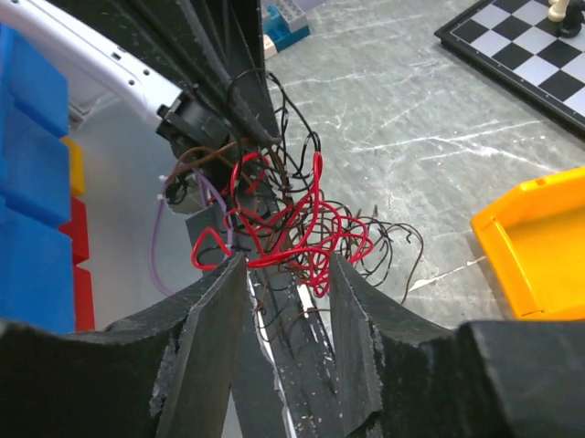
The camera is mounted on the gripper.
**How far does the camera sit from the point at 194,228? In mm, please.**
488 mm

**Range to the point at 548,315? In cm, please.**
30.0 cm

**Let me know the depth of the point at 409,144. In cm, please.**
46.2 cm

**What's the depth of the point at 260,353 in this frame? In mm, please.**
396 mm

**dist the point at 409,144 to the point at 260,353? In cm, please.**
31.3 cm

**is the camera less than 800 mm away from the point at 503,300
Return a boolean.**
True

